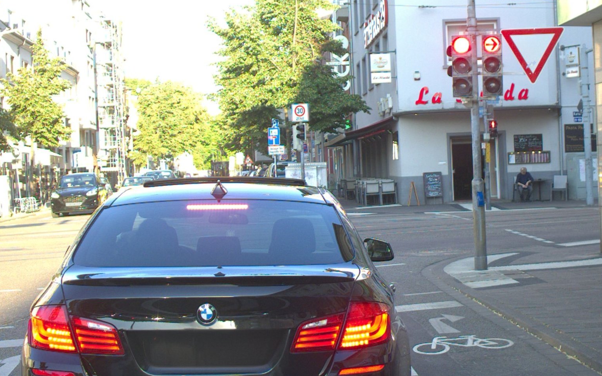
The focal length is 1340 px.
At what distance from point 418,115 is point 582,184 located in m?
6.23

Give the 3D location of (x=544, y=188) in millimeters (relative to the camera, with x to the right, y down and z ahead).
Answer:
(8418, 22, 46423)

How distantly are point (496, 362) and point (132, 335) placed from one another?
532 cm

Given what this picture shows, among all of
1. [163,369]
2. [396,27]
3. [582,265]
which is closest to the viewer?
[163,369]

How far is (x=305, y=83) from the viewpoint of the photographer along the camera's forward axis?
5049 centimetres

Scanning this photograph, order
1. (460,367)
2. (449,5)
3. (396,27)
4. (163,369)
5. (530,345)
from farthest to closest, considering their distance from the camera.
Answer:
(396,27)
(449,5)
(530,345)
(460,367)
(163,369)

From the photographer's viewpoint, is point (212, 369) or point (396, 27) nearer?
point (212, 369)

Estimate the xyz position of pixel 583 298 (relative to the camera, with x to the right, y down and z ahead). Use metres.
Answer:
(2.90, 1.13, 13.76)

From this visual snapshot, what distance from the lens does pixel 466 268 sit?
61.1 ft

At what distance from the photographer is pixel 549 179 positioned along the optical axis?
153ft

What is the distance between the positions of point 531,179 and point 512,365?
36.8m

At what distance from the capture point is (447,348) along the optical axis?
1099 cm

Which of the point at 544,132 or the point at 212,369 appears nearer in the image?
the point at 212,369

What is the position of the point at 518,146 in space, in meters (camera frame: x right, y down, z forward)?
(7.57, -1.45, 46.83)

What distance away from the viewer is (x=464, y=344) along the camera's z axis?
1113 centimetres

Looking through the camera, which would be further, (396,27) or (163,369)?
(396,27)

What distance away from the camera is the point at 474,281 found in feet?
54.1

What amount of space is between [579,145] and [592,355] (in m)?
38.3

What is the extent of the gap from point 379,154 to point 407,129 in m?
12.0

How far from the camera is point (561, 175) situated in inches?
1845

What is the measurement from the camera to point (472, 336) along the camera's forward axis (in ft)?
38.1

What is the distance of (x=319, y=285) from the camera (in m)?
5.69

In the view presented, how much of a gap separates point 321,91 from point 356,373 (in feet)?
144
